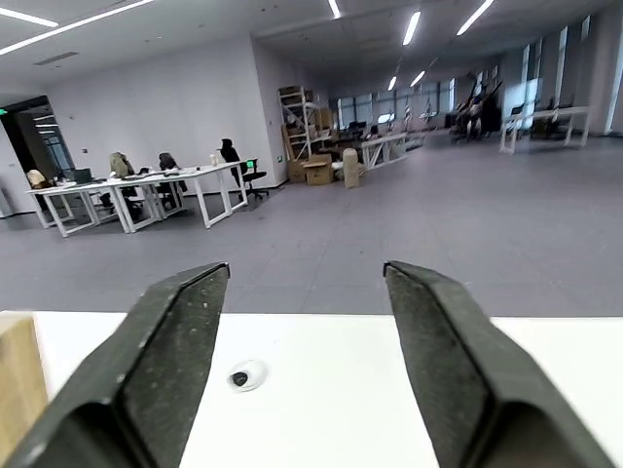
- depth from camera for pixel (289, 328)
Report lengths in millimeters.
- The camera is 490 mm from pixel (289, 328).
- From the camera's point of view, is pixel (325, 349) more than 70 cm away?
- nope
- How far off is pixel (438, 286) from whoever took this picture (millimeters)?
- I'd estimate 73 mm.
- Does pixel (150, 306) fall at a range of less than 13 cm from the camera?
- yep
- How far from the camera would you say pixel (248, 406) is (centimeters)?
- 36.3 cm from the camera.
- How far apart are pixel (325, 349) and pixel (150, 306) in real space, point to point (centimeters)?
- Estimated: 39.3 cm.
